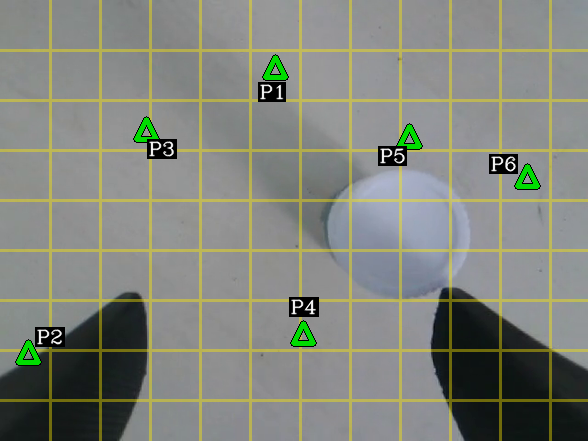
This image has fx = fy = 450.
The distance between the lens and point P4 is 19.3 cm.
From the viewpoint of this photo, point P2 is 19.4 cm away.
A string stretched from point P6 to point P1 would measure 11.9 cm.
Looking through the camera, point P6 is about 19.6 cm away.
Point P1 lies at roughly 19.9 cm from the camera.
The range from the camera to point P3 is 19.9 cm.
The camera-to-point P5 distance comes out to 19.7 cm.
